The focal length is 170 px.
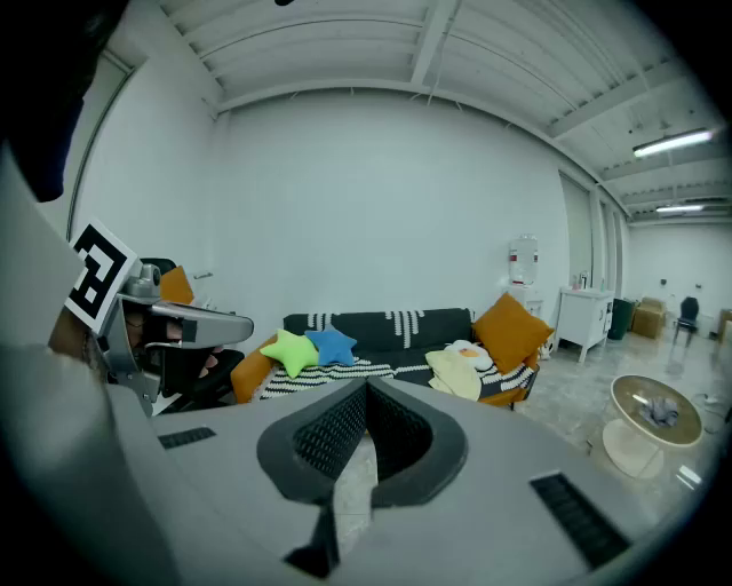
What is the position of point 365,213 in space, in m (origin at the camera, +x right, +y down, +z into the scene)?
(-0.013, -0.583, 1.238)

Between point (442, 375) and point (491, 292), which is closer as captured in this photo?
point (442, 375)

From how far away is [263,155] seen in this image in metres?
1.099

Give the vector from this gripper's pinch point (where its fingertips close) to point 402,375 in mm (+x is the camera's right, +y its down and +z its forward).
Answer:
(204, 428, 805)

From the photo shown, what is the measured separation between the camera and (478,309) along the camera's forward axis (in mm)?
1397

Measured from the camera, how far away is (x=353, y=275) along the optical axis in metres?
1.293

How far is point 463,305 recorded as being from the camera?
4.531 ft

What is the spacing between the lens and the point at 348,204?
4.004 ft

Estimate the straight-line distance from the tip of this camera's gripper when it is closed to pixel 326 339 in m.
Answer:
0.989

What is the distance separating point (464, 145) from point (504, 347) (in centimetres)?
172.0

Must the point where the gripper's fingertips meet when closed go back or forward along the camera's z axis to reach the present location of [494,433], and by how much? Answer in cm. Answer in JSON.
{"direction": "back", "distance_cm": 6.3}

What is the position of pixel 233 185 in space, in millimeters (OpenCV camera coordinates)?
(-1126, -888, 1116)

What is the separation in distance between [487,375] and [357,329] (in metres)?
0.901

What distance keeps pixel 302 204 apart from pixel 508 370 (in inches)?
69.43

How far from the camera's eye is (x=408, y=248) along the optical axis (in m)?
1.294

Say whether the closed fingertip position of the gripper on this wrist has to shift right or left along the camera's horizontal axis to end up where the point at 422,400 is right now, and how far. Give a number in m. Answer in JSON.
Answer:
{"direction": "right", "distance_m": 0.035}

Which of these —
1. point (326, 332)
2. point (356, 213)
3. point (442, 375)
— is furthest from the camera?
point (356, 213)

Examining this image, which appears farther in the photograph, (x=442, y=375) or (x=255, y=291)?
(x=255, y=291)

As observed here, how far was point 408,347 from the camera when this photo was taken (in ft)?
4.128

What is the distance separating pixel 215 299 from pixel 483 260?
2378mm

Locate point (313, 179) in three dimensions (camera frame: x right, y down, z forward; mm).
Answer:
(-410, -864, 1172)

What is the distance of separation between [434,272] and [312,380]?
45.13 inches

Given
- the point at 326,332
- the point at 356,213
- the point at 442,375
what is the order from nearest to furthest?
the point at 442,375 → the point at 326,332 → the point at 356,213

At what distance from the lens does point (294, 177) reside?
115.8 centimetres

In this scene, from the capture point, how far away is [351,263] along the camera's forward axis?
128.1cm

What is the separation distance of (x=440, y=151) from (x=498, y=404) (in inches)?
74.53

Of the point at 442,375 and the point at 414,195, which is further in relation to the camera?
the point at 414,195
